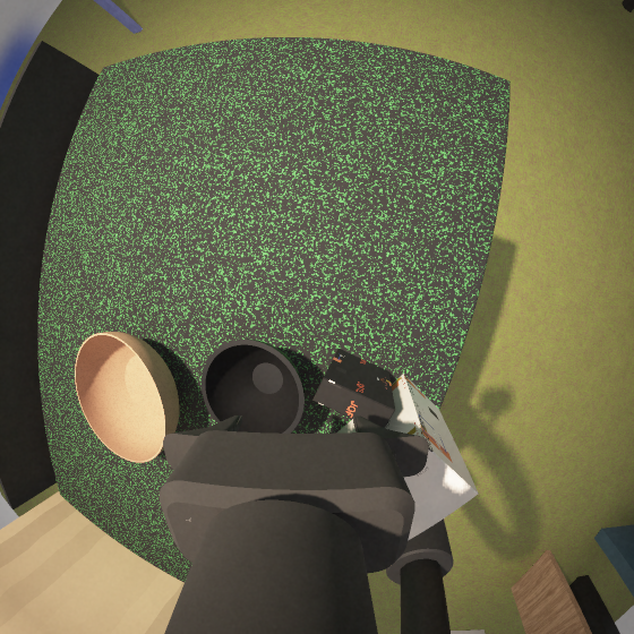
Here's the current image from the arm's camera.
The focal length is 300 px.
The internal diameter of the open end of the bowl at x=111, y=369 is 14.9 cm.
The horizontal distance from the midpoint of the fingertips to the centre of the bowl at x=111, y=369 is 23.1 cm.
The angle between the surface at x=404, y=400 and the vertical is 0°.
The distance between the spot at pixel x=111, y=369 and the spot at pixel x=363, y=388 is 32.5 cm.
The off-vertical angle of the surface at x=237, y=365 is 37°.
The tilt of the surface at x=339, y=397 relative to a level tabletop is 0°.
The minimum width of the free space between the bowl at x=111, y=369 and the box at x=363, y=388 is 15.8 cm.
